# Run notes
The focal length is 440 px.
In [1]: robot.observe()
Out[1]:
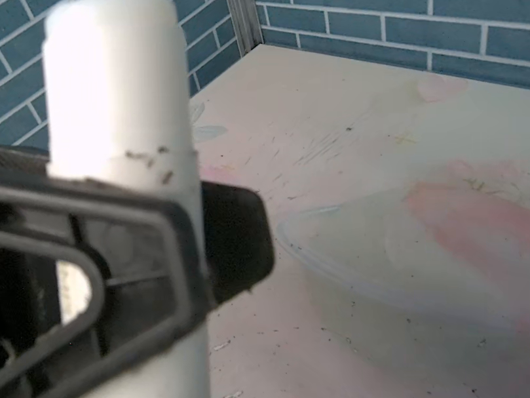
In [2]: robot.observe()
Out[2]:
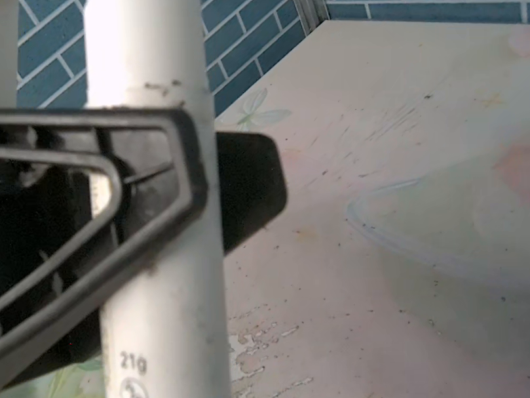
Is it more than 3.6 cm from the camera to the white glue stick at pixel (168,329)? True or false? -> true
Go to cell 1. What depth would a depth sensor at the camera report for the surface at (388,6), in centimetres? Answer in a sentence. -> The distance between the lens and the surface at (388,6) is 64.9 cm.
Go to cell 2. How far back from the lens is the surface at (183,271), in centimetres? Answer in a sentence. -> From the lens, the surface at (183,271) is about 7.3 cm away.
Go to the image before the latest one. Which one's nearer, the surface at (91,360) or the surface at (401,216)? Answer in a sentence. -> Looking at the surface at (91,360) and the surface at (401,216), what sits nearer the lens is the surface at (91,360).
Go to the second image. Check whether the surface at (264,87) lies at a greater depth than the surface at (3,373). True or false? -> true
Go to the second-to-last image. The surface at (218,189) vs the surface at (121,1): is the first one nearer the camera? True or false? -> false
